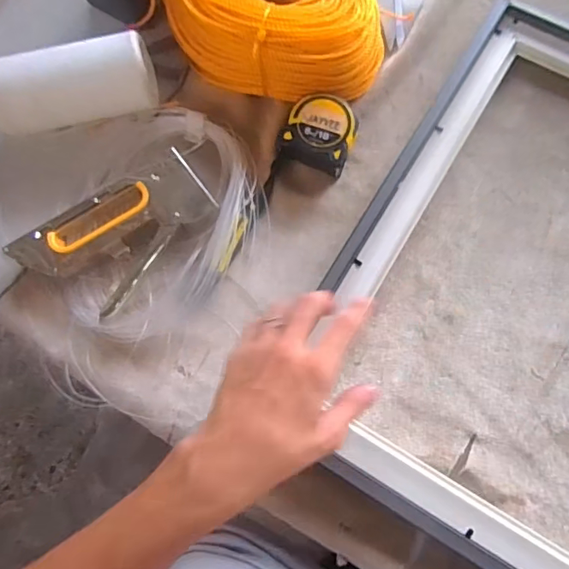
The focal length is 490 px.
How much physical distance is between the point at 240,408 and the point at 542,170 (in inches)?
14.63

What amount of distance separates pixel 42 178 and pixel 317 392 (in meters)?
0.36

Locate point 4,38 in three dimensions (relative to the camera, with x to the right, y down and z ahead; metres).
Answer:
(-0.298, -0.266, 0.557)

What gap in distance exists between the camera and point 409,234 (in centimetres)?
45.3

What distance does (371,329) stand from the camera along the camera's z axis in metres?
0.44

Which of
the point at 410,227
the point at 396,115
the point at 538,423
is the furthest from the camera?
the point at 396,115

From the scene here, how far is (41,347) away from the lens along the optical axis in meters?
0.46

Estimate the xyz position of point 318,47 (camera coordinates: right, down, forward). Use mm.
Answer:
(32, -211, 437)

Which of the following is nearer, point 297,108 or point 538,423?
point 538,423

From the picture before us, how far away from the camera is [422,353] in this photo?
43.0 cm

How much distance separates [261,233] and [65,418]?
961 millimetres

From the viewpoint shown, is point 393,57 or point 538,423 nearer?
point 538,423

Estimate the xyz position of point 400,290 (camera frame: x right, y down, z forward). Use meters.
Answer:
(0.108, 0.006, 0.446)

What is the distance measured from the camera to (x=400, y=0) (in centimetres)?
52.0

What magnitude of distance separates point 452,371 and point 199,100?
366mm

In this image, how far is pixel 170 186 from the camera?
46.6 centimetres

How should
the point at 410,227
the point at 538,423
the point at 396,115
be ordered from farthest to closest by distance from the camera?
the point at 396,115
the point at 410,227
the point at 538,423

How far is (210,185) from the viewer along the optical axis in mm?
482

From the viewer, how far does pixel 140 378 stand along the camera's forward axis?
44.6 cm

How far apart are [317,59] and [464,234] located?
210mm

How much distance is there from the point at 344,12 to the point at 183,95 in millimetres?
184

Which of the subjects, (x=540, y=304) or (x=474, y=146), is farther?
(x=474, y=146)

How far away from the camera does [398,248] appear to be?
448 mm
